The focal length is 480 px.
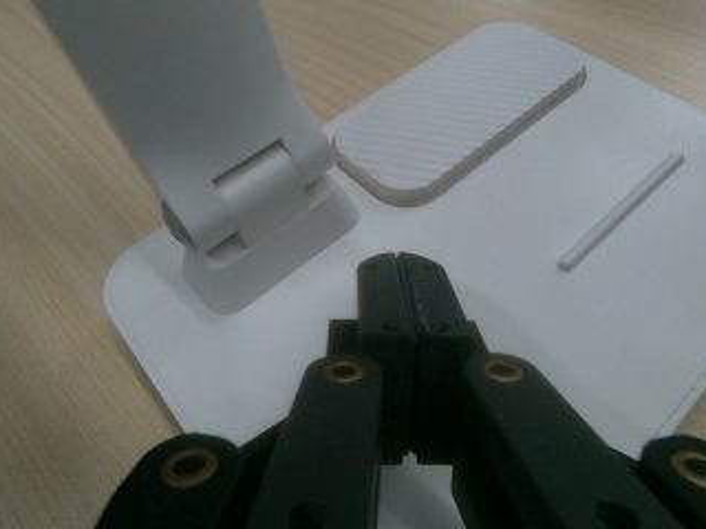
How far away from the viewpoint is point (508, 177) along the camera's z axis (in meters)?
0.138

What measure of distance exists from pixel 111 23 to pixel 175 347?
0.230 ft

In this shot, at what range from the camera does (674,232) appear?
12.5cm

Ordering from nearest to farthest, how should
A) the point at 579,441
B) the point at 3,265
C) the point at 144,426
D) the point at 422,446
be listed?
the point at 579,441, the point at 422,446, the point at 144,426, the point at 3,265

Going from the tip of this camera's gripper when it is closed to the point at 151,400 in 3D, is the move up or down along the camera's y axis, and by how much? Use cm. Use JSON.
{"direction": "down", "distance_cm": 2.9}

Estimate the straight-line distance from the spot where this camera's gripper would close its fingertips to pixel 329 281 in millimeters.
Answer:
19

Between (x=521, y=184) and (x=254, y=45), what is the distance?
0.081 m

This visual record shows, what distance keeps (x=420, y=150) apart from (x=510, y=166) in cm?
2.7

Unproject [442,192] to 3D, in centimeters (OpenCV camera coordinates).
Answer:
(2.5, -2.0, 13.7)

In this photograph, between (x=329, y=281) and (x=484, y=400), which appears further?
(x=329, y=281)

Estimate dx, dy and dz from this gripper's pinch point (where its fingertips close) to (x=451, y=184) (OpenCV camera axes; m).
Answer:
(0.019, -0.030, 0.025)

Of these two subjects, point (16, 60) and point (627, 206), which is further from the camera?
point (16, 60)

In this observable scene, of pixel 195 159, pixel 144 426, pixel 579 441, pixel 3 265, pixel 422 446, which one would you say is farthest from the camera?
pixel 3 265

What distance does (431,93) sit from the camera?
0.154 m

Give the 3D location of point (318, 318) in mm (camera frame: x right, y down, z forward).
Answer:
(-8, 13, 115)

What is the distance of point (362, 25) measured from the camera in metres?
0.220

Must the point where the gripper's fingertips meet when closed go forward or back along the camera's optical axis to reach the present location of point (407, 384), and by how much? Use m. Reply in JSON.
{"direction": "back", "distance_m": 0.037}

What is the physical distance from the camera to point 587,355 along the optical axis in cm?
10.9

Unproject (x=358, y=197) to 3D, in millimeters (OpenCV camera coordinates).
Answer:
(2, -19, 138)

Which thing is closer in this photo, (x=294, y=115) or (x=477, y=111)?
(x=294, y=115)

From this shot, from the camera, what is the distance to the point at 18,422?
12.5 cm

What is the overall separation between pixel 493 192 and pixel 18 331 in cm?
14.5

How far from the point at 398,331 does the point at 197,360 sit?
5.9cm

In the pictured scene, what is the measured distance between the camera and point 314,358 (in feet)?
0.335

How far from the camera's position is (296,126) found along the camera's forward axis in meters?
0.109

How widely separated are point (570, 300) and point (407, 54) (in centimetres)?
13.5

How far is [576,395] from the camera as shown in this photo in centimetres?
10.5
